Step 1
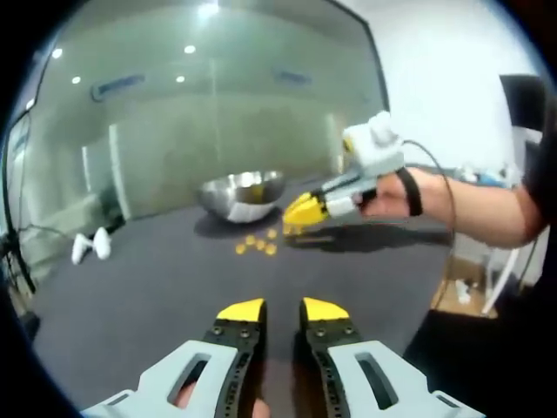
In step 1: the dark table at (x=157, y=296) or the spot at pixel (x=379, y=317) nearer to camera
The spot at pixel (x=379, y=317)

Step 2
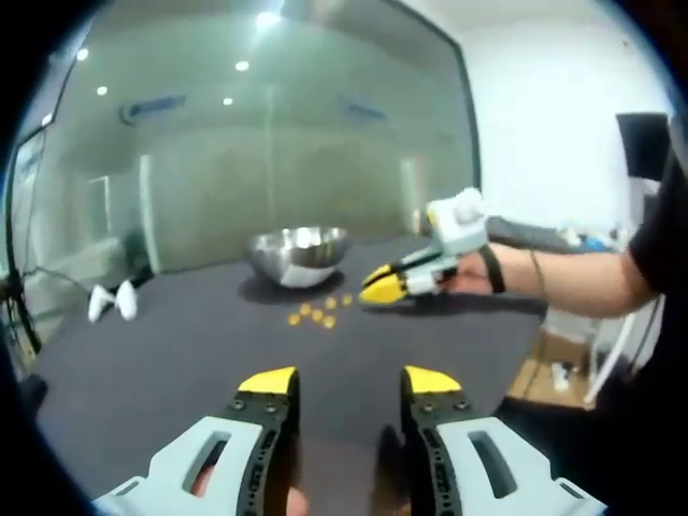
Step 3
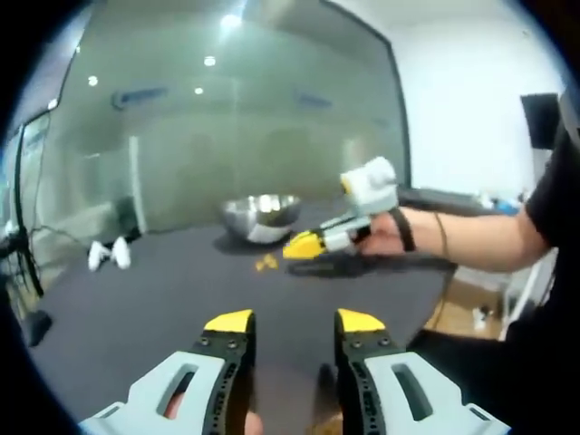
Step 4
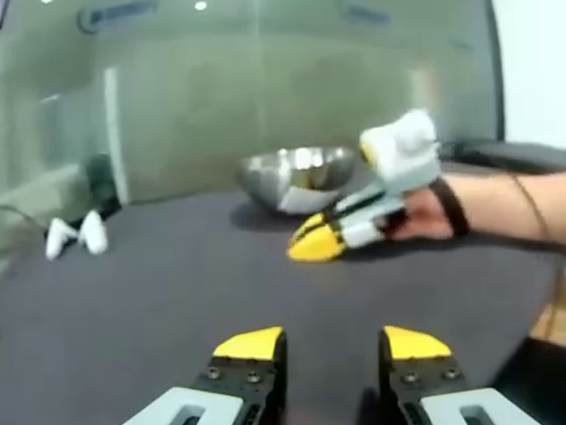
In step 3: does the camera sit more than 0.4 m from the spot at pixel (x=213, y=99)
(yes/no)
Yes

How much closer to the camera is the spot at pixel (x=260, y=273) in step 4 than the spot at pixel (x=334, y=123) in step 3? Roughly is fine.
0.65 m

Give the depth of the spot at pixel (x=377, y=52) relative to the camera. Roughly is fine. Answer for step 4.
Approx. 0.80 m

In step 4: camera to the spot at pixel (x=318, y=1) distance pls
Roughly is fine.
Approx. 0.68 m

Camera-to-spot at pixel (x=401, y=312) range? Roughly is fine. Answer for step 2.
Approx. 0.31 m

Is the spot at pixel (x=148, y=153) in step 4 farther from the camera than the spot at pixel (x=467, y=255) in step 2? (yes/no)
Yes

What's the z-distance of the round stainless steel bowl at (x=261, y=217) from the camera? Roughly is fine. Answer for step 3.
Approx. 0.35 m

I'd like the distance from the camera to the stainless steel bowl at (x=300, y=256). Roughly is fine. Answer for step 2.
Approx. 0.32 m

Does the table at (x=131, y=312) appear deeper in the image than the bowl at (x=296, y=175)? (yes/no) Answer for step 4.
No

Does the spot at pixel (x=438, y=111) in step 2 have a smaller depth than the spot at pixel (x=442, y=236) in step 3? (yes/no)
No

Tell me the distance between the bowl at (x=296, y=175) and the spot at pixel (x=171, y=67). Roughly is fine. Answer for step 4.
Approx. 0.54 m

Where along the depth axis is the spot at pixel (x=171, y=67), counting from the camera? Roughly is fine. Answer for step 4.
Approx. 0.62 m

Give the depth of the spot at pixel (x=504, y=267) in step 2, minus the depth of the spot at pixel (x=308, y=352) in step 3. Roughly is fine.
0.11 m

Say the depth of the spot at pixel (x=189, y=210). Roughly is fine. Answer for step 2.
Approx. 0.56 m

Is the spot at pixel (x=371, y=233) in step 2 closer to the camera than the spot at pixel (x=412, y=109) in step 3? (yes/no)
Yes

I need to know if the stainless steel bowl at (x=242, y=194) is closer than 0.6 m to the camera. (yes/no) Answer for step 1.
Yes

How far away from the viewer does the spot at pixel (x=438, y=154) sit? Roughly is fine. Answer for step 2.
Approx. 1.09 m

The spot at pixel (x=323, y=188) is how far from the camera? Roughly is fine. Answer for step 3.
Approx. 0.98 m

